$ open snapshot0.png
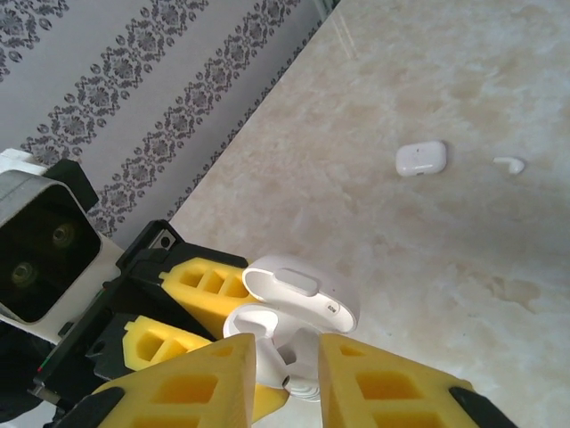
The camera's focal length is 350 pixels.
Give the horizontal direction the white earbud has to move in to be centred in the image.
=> left
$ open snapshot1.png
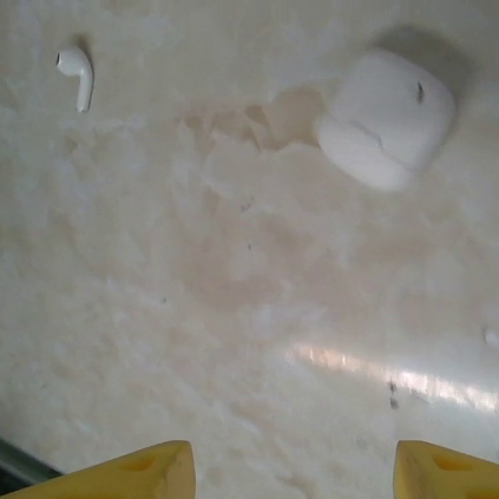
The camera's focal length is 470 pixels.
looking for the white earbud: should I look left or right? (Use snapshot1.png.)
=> left
